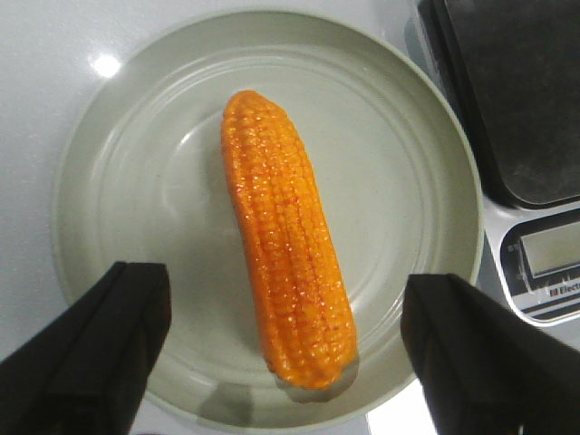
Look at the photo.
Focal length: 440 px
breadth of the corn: 4 centimeters.
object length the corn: 13 centimeters.
